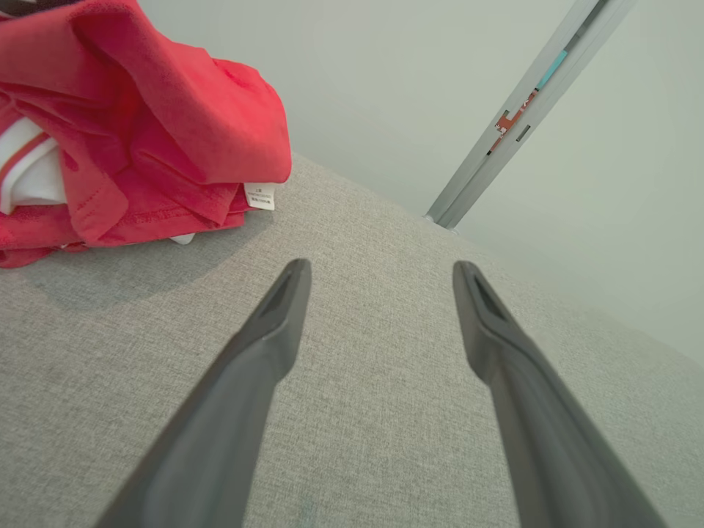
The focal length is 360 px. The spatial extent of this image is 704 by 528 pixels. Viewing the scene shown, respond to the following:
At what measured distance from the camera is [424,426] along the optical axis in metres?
0.23

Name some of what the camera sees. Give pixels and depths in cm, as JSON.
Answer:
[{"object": "garment", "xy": [106, 124], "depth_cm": 18.2}]

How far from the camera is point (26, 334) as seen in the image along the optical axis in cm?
17.6

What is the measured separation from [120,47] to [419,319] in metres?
0.26

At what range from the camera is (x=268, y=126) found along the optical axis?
22.5 cm

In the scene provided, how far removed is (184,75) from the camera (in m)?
0.15

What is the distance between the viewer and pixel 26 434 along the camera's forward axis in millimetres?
153

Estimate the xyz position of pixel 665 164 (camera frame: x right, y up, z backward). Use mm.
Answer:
(614, 194, -650)

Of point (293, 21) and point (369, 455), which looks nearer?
point (369, 455)

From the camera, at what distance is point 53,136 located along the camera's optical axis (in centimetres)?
16.5

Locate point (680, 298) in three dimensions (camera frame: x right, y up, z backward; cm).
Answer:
(80.9, -8.5, -82.4)

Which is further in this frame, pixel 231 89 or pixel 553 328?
pixel 553 328

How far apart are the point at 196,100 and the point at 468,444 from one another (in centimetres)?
25.3

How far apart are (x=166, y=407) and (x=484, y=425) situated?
0.20 metres

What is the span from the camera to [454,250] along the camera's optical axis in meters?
0.43

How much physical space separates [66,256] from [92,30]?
139 mm

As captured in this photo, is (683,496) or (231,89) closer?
(231,89)

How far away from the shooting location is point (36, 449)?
0.15m
